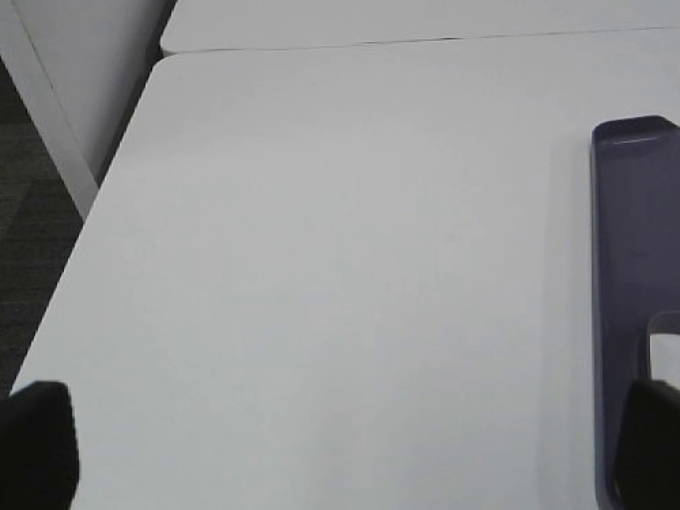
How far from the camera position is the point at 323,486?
377mm

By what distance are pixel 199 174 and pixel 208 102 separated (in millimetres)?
99

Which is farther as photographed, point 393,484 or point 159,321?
point 159,321

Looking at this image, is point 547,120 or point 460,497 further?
point 547,120

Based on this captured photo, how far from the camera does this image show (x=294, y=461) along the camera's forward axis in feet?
1.272

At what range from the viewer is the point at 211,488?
38.2cm

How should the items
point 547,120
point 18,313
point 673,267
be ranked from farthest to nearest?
point 18,313, point 547,120, point 673,267

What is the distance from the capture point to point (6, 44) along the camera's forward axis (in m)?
0.518

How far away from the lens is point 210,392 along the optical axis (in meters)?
0.423

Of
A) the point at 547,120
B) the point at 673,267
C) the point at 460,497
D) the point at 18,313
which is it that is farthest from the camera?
the point at 18,313

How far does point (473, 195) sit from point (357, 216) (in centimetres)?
9.2

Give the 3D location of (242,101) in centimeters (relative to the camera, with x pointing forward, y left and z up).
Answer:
(62.2, 9.0, 14.2)

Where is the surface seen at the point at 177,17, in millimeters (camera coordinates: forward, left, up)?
(736, 177, 259)

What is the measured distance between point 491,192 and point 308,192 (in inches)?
5.65

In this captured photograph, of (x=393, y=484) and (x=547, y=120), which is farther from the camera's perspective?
(x=547, y=120)

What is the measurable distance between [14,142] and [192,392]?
1836 mm

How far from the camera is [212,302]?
47.0cm

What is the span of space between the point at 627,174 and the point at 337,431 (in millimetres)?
299

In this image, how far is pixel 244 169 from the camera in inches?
22.03

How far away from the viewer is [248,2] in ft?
2.433

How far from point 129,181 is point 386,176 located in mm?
214

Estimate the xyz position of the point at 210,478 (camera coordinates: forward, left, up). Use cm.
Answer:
(38.7, 7.4, -12.7)

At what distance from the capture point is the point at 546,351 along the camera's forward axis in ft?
1.376
